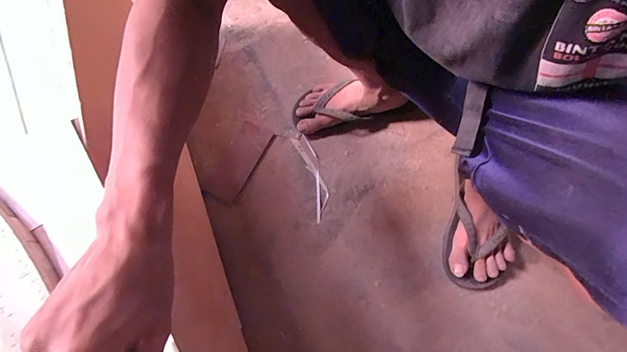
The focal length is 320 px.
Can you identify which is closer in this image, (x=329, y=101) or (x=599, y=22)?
(x=599, y=22)

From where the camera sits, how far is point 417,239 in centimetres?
62.2

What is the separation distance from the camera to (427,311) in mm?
579

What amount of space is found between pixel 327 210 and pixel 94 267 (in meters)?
0.469

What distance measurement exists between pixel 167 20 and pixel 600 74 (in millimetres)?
362

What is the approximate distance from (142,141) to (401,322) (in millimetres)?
528

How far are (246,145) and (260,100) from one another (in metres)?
0.116

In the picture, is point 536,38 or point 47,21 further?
point 47,21

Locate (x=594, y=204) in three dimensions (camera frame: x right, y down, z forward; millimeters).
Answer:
(198, 20, 223)

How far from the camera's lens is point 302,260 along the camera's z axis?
0.617 m

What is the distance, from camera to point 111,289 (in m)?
0.198

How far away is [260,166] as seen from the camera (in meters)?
0.678

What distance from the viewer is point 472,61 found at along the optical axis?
293 mm

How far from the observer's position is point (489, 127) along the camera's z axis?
1.206 ft

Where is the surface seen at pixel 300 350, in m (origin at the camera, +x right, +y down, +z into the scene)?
(-0.023, 0.310, 0.562)

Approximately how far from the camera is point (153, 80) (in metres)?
0.267

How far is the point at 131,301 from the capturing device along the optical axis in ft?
0.667

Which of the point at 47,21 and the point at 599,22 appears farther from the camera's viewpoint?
the point at 47,21

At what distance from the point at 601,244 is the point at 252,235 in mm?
533

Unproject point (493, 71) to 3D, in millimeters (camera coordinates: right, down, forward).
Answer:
(165, -96, 291)

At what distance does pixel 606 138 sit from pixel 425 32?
176 millimetres

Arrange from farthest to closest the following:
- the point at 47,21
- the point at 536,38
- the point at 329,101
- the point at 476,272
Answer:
1. the point at 329,101
2. the point at 476,272
3. the point at 47,21
4. the point at 536,38

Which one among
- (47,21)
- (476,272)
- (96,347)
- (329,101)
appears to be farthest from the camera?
(329,101)
